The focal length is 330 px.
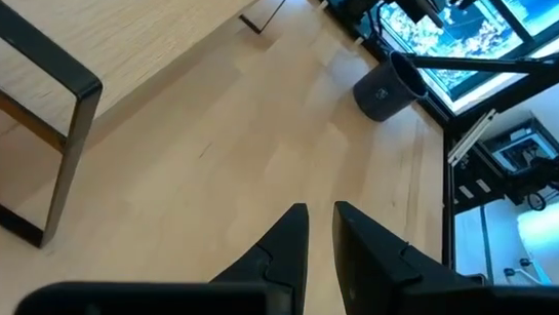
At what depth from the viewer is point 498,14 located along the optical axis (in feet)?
9.202

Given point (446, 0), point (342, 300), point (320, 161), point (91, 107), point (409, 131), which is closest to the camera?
point (91, 107)

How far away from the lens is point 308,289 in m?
0.347

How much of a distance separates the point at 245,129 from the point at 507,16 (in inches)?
129.96

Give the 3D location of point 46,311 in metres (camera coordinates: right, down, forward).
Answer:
(-0.025, 0.017, 0.036)

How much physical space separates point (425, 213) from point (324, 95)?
0.869ft

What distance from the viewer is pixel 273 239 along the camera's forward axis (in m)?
0.075

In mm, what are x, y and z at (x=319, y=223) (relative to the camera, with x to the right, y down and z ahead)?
(48, 80, 402)

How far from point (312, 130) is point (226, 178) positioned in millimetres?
174

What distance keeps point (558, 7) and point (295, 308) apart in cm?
360.9

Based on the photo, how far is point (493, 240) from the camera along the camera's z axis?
2767 mm

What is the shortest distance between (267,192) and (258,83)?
0.534 feet

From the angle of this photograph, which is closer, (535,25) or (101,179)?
(101,179)

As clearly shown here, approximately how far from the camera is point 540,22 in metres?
2.696

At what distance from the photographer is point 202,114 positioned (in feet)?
1.223

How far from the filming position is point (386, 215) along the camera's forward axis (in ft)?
1.610

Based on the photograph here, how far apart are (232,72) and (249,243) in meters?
0.225

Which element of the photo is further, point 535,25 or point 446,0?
point 535,25

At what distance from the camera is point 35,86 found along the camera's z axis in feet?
0.433

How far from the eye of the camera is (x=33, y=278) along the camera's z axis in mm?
221

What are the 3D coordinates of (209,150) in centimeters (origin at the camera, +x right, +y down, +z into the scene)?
(-7.4, -0.8, 35.6)

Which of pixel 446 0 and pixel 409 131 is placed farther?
pixel 446 0

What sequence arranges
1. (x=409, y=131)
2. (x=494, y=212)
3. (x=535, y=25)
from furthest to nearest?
(x=494, y=212)
(x=535, y=25)
(x=409, y=131)
